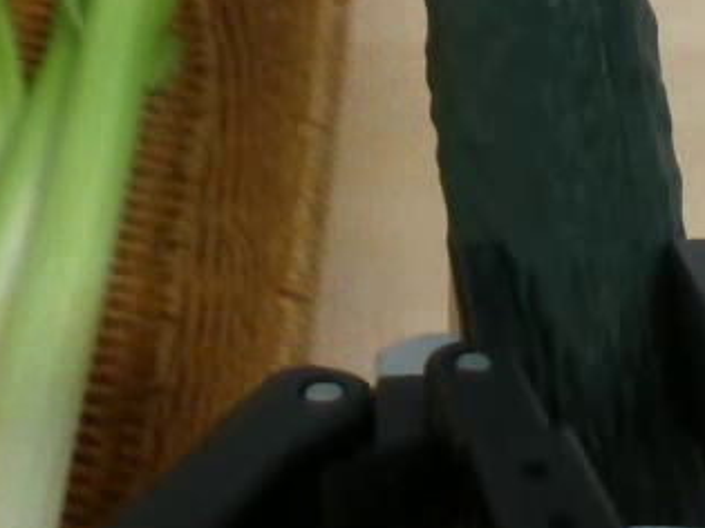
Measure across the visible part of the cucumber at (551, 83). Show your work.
Actual size ≈ 3.4 cm
Edges: (432, 99), (660, 69)
Size in pixels = √((660 − 432)² + (99 − 69)²) = 230 px
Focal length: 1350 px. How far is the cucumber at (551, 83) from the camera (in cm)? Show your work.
Depth = focal length × actual size ÷ size in pixels = 1350 × 3.4 ÷ 230 = 20.0 cm
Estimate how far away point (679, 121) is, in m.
0.417
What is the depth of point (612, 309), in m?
0.181
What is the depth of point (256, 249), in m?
0.377
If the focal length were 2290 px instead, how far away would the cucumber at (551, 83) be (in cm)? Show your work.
Depth = focal length × actual size ÷ size in pixels = 2290 × 3.4 ÷ 230 = 33.9 cm
